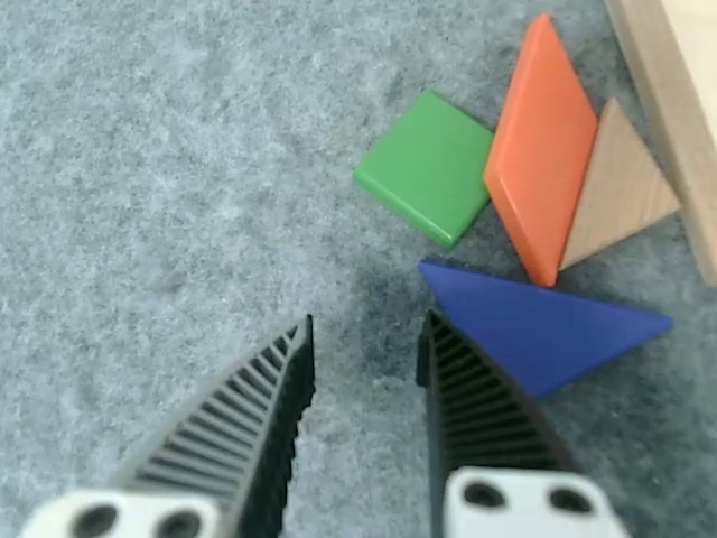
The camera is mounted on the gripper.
How much distance separates the camera from the spot at (154, 216), in centimeters? Answer: 16.3
How much further away from here is the spot at (21, 381) than the spot at (612, 447), in centimeters? Answer: 4.1
What distance is there between the tray at (668, 111) and the spot at (66, 220), in centimeters? Answer: 18.0
I'd like to know the distance between the spot at (258, 172) and the spot at (495, 430). Give it in centimeters. Answer: 10.3
Tell me if the spot at (258, 172) is farther away than the tray at (668, 111). Answer: Yes.
